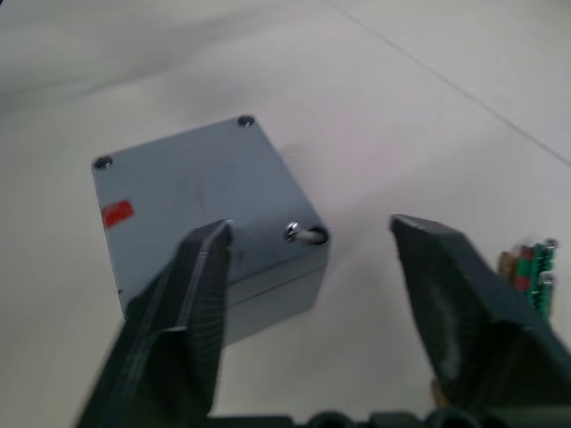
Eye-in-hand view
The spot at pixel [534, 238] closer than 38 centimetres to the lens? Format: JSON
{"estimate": true}
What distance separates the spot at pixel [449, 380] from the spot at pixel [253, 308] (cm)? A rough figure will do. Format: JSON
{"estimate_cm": 7}
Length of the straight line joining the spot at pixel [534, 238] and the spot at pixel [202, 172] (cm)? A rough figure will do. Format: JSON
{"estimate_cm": 17}
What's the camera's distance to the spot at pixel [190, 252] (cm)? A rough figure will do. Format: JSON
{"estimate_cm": 8}
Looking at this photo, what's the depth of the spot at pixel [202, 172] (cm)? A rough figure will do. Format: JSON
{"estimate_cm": 14}
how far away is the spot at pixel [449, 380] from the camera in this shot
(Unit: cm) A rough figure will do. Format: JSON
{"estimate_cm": 7}
